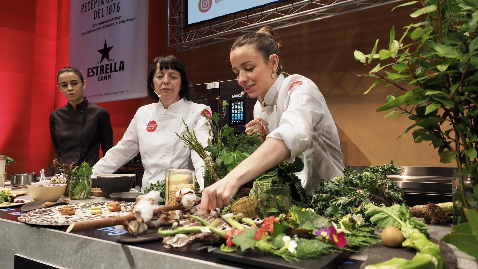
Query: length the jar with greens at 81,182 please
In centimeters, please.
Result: Approx. 19 cm
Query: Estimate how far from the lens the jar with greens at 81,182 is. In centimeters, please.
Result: Approx. 259 cm
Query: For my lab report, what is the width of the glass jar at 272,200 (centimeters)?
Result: Approx. 11 cm
